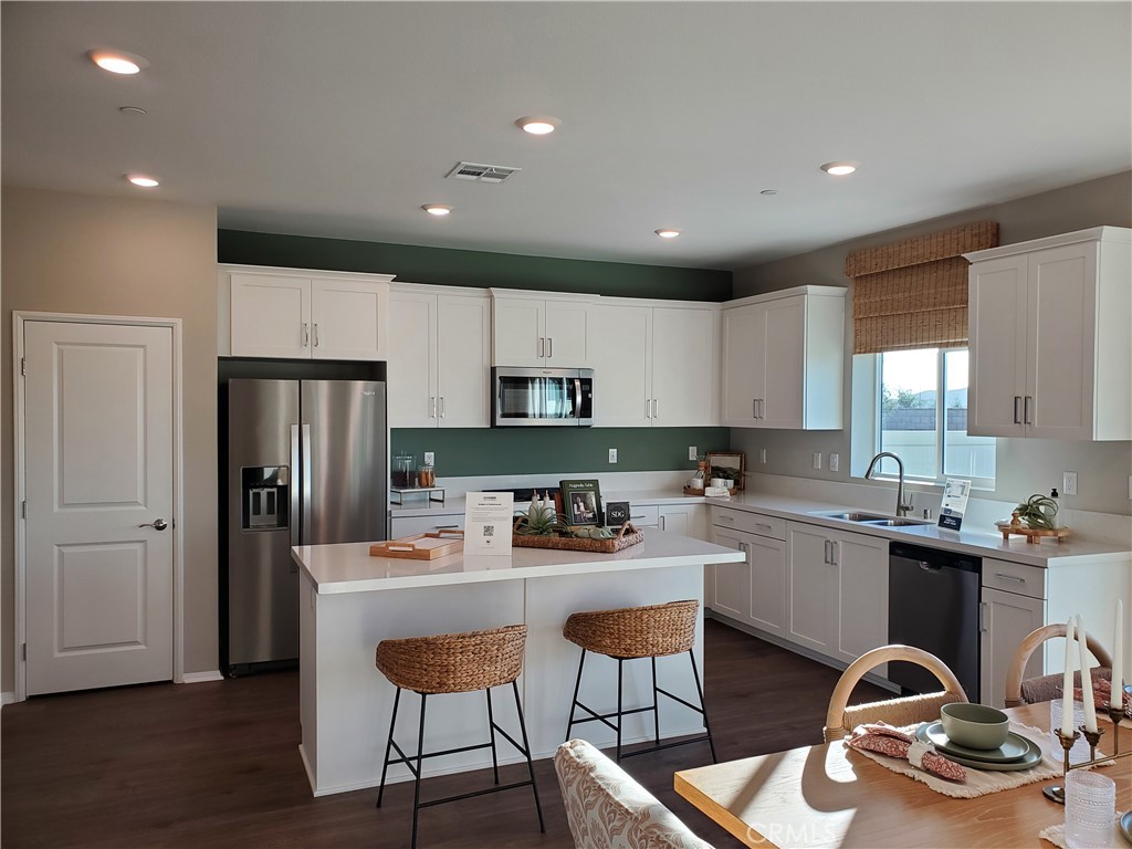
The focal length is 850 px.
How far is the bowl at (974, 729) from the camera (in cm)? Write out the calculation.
Edge pixels: (940, 721), (1009, 731)
True size: about 16.6 cm
Size in the image = sqrt((1009 - 940)^2 + (731 - 721)^2) = 70 px
Depth = focal length * true size / size in the image = 850 * 16.6 / 70 = 201.6 cm
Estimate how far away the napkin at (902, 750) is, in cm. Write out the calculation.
Edge pixels: (849, 736), (966, 777)
True size: about 29.0 cm
Size in the image = sqrt((966 - 849)^2 + (777 - 736)^2) = 124 px
Depth = focal length * true size / size in the image = 850 * 29.0 / 124 = 198.8 cm
